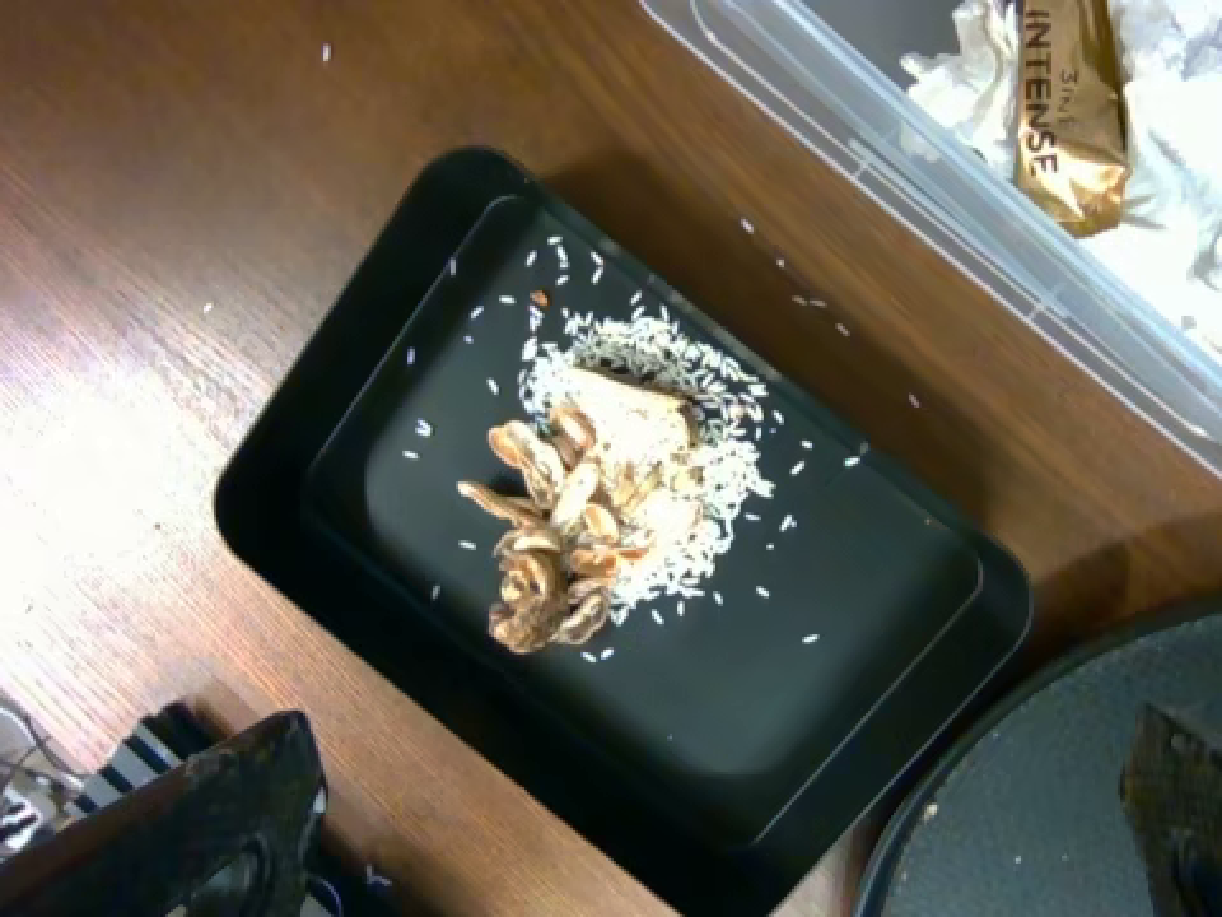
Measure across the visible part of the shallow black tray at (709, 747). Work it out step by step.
Real size ≈ 28.2 cm
Edge pixels: (325, 321), (898, 775)
Apparent size = √((898 − 325)² + (775 − 321)²) = 731 px
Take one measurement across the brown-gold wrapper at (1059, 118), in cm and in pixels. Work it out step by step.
Real size ≈ 3.5 cm
Edge pixels: (1019, 118), (1123, 118)
Apparent size = 1123 − 1019 = 104 px
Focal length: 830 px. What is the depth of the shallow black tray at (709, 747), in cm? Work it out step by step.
Distance from the camera = focal length × real size ÷ apparent size = 830 × 28.2 ÷ 731 = 32.0 cm
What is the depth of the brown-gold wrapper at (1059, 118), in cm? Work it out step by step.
Distance from the camera = focal length × real size ÷ apparent size = 830 × 3.5 ÷ 104 = 27.9 cm
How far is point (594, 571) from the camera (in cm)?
33.3
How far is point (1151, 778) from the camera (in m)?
0.09
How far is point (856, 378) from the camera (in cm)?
32.4
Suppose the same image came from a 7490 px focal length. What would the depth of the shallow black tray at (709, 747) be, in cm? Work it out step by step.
Distance from the camera = focal length × real size ÷ apparent size = 7490 × 28.2 ÷ 731 = 288.9 cm
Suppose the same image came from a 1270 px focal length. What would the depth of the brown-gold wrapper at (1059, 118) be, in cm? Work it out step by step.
Distance from the camera = focal length × real size ÷ apparent size = 1270 × 3.5 ÷ 104 = 42.7 cm
